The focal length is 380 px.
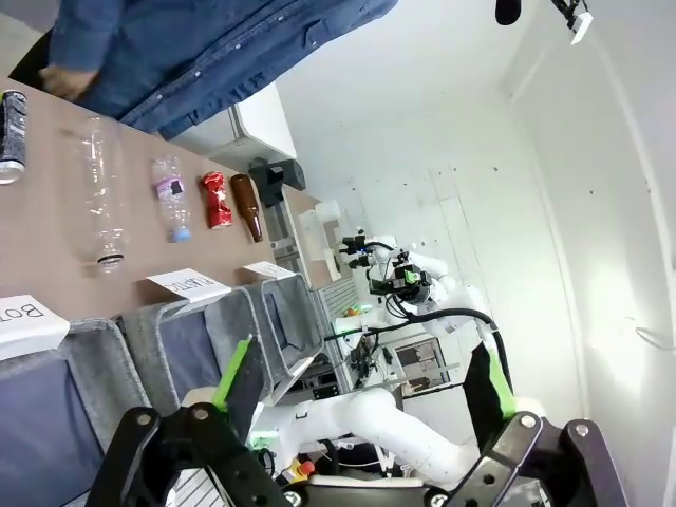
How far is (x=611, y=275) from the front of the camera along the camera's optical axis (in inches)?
84.92

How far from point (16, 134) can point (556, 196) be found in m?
3.231

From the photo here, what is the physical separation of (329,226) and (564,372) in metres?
2.485

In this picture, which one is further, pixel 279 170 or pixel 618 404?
pixel 279 170

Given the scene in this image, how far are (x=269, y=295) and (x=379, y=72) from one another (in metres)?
2.206

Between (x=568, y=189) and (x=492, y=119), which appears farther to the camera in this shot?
(x=492, y=119)

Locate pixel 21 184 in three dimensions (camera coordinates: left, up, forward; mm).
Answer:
(418, 99, 375)

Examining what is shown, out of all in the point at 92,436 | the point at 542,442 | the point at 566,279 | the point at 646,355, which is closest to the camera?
the point at 542,442

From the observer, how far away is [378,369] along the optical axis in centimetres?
258.6

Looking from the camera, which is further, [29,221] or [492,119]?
[492,119]

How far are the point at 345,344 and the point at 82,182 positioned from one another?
68.03 inches

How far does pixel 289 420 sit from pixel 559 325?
9.506 feet

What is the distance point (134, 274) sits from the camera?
57.0 centimetres

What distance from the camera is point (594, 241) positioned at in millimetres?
2298

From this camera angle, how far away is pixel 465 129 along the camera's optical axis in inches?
123.91

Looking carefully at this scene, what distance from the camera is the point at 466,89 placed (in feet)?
9.745

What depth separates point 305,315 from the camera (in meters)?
1.061

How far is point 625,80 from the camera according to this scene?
1.405m

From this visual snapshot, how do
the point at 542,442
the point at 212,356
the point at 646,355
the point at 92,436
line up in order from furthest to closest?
the point at 646,355, the point at 212,356, the point at 92,436, the point at 542,442

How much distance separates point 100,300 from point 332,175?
10.361 ft

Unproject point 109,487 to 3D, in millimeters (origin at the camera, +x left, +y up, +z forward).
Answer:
(52, -52, 65)

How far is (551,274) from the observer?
296.5 centimetres

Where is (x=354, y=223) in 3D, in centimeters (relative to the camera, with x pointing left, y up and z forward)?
(-14.9, 32.4, 347.6)
